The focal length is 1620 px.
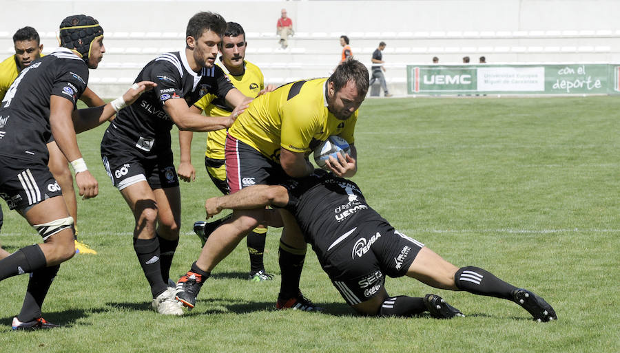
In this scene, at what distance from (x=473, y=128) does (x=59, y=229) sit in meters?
33.5

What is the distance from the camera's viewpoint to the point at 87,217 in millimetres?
22656

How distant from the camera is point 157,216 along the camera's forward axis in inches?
522

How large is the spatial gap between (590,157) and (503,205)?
9861mm

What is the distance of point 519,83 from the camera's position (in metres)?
62.9

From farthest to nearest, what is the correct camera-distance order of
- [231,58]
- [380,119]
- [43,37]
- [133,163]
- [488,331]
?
[43,37] > [380,119] > [231,58] > [133,163] > [488,331]

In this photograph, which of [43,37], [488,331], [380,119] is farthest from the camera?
[43,37]

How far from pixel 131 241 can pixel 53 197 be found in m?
8.13

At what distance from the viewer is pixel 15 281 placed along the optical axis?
14.8 m

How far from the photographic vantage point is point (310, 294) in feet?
45.1

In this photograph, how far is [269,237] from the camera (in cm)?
1944

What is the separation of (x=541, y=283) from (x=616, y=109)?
38.2 metres

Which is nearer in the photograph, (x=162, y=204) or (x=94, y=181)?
(x=94, y=181)

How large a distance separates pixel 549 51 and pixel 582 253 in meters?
63.9

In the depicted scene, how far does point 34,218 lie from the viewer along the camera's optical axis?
10.8 m

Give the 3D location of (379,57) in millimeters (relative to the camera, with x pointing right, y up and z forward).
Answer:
(2985, 5139, 69750)

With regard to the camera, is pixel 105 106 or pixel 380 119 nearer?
pixel 105 106

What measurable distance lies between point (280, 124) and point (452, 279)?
177 centimetres

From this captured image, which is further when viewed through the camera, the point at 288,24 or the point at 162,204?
the point at 288,24

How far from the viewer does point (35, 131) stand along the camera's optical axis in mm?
11062

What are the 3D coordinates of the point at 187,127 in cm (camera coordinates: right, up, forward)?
(-93, 37, 1223)

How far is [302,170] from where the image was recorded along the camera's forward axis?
11961 mm

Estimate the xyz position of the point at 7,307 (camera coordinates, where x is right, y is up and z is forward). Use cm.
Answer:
(-241, -104, 1286)
